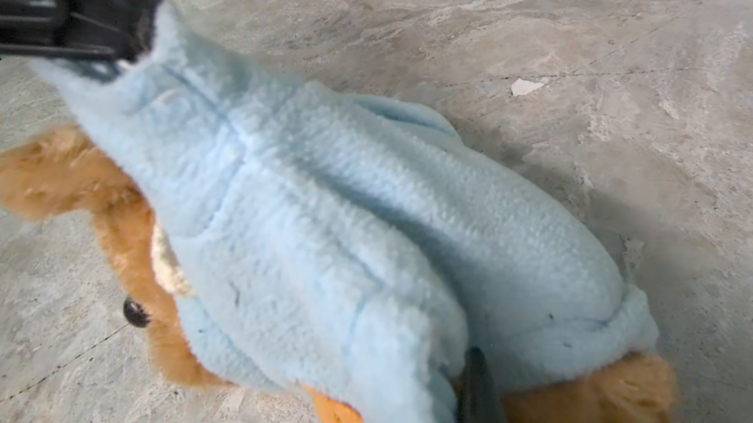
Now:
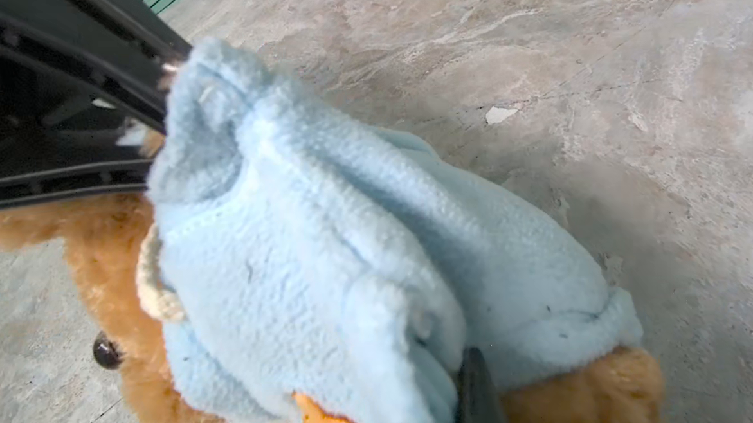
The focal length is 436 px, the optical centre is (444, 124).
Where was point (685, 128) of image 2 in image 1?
[717, 120]
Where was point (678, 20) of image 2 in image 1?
[718, 11]
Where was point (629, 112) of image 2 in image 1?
[661, 98]
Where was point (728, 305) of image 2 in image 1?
[749, 299]
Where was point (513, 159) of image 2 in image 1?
[537, 132]
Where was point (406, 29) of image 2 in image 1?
out of view
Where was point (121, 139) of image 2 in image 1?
moved
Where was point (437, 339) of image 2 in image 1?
moved
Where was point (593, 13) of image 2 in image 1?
out of view
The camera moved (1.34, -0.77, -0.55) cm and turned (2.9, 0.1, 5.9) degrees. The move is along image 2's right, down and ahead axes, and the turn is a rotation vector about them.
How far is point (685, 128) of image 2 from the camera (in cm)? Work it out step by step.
Same point in image 1: (717, 120)
Lens distortion: small
Corrected for the turn = (717, 120) rotated by (-2.9, -0.1, -5.9) degrees = (715, 114)
Parallax in x = 715 - 685 = 30 px
Pixels from centre = 715 - 444 = 271 px
Depth = (focal length * move right - pixels from centre * move ahead) / parallax = (436 * 1.34 - 271 * (-0.55)) / 30 = (584.24 - (-149.05)) / 30 = 733.29 / 30 = 24.4 cm
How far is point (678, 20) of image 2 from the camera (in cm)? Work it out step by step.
Same point in image 1: (718, 11)
Lens distortion: small
Corrected for the turn = (718, 11) rotated by (-2.9, -0.1, -5.9) degrees = (702, 7)
Parallax in x = 702 - 678 = 24 px
Pixels from centre = 702 - 444 = 258 px
Depth = (focal length * move right - pixels from centre * move ahead) / parallax = (436 * 1.34 - 258 * (-0.55)) / 24 = (584.24 - (-141.9)) / 24 = 726.14 / 24 = 30.3 cm
